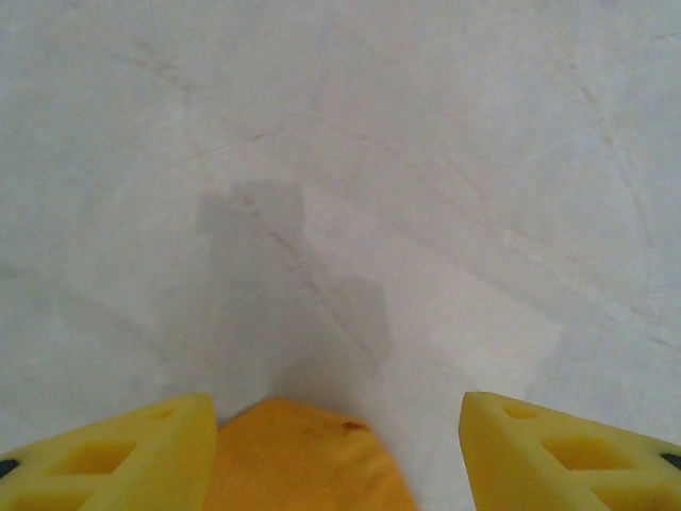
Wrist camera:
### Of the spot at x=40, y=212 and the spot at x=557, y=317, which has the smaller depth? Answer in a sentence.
Of the spot at x=40, y=212 and the spot at x=557, y=317, the shallower in depth is the spot at x=40, y=212.

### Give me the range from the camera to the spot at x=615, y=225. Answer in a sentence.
The spot at x=615, y=225 lies at roughly 5.7 inches from the camera.

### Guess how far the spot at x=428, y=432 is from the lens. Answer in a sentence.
Measured from the camera, the spot at x=428, y=432 is 5.5 inches away.

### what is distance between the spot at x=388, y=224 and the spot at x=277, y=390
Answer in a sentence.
The spot at x=388, y=224 and the spot at x=277, y=390 are 2.5 inches apart.

